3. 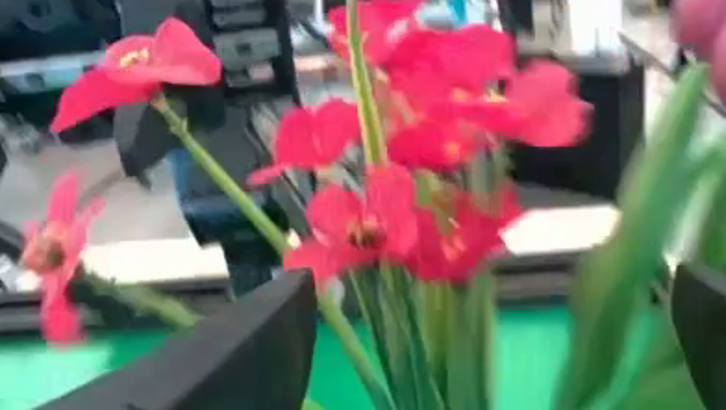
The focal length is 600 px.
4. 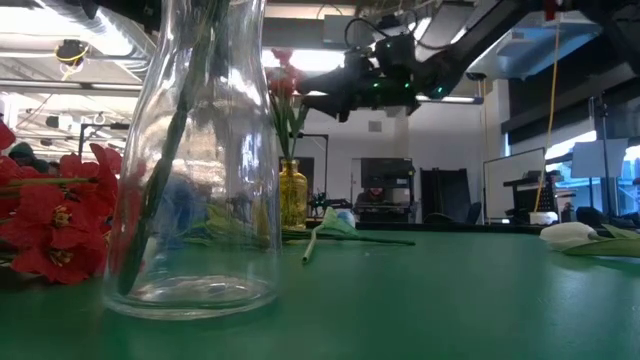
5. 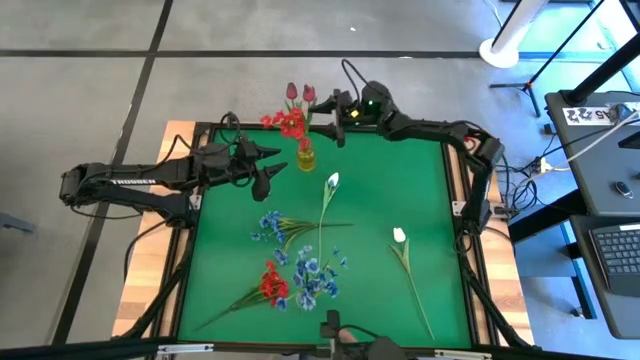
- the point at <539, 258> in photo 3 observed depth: 56.9 centimeters
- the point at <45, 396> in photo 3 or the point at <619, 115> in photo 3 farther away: the point at <619, 115> in photo 3
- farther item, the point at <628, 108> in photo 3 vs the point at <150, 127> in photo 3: the point at <628, 108> in photo 3
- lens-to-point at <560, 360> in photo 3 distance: 45.5 centimeters
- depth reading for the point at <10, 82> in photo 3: 24.4 centimeters
